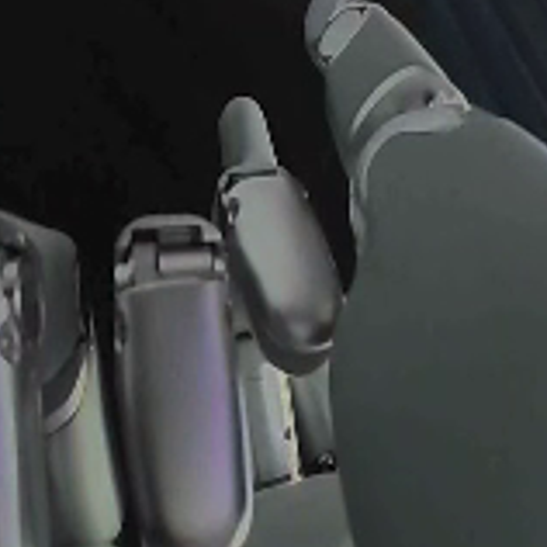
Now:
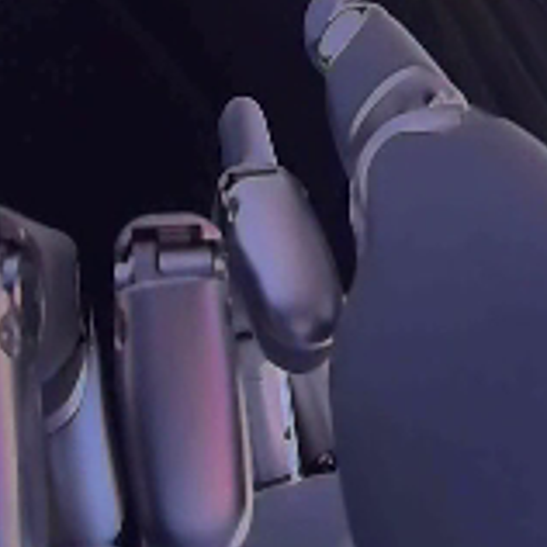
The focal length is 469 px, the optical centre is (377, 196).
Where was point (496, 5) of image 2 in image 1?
out of view
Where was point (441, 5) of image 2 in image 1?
out of view
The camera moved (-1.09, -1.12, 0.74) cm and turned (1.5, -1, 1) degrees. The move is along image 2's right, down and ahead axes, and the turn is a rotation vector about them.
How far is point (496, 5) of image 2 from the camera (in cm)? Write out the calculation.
Same point in image 1: out of view, so can't triangulate
Depth by eye ≈ 171.2 cm
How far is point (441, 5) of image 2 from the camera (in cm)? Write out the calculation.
Same point in image 1: out of view, so can't triangulate
Depth by eye ≈ 133.2 cm
